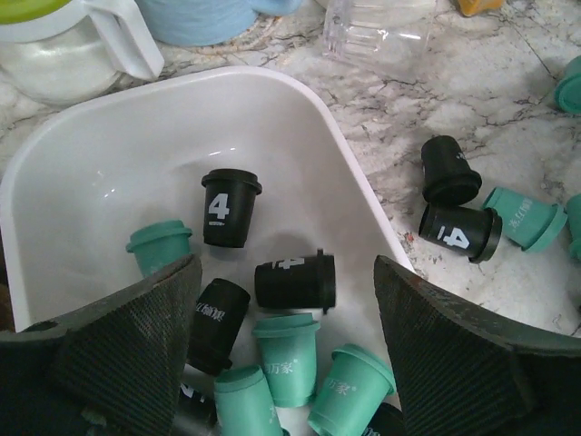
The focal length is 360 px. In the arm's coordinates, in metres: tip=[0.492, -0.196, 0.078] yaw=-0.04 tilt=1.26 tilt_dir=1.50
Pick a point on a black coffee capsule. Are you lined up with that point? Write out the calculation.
Black coffee capsule: at (301, 282)
Where the gripper would land if lowered vertically: (270, 284)
Offset right in the image ≈ 0.016 m
Offset up in the image ≈ 0.001 m
Image right, in the arm's axes = (cos(yaw), sin(yaw)) = (cos(-0.04), sin(-0.04)) = (0.999, -0.040)
Image up, in the arm's axes = (-sin(yaw), cos(yaw)) = (0.040, 0.999)
Move = offset right * image right + offset up * image up = 0.016 * (0.999, -0.040) + 0.001 * (0.040, 0.999) = (0.016, 0.000) m
New position = tip + move = (0.492, -0.196) + (0.016, 0.000) = (0.508, -0.196) m
Length of the move = sqrt(0.016^2 + 0.000^2) = 0.016 m
Lined up (within 0.02 m)? 0.016 < 0.02, so yes
